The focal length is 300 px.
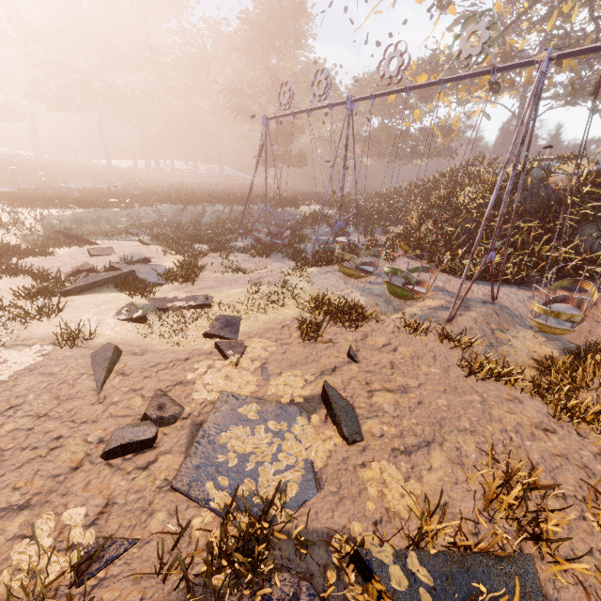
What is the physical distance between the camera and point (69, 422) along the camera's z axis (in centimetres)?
435

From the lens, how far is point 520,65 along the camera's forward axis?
698 cm

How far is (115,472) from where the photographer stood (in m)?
3.66

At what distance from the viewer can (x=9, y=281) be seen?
8562 millimetres

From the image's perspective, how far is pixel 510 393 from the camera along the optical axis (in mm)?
5441

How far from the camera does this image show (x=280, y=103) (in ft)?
46.6

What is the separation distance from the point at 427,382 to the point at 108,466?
16.9 feet

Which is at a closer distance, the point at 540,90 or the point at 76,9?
the point at 540,90

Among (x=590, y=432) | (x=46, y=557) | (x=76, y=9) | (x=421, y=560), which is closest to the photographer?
(x=421, y=560)

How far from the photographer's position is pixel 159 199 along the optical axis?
2355cm

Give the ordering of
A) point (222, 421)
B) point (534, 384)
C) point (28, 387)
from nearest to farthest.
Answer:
point (222, 421)
point (28, 387)
point (534, 384)

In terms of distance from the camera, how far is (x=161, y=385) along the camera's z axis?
518cm

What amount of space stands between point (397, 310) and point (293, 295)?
3.58 meters

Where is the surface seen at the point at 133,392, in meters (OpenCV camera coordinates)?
(-2.77, 1.52, 5.00)

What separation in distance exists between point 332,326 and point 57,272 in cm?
875

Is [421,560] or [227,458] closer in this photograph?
[421,560]

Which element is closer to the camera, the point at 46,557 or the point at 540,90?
the point at 46,557

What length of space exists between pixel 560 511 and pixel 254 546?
336 cm

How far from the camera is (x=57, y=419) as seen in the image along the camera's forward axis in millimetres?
4391

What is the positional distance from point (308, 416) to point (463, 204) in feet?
48.6

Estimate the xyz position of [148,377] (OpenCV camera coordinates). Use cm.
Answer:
(-270, 138, 535)

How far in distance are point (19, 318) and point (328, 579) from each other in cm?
825

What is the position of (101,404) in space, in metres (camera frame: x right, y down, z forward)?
(-3.11, 1.63, 4.71)
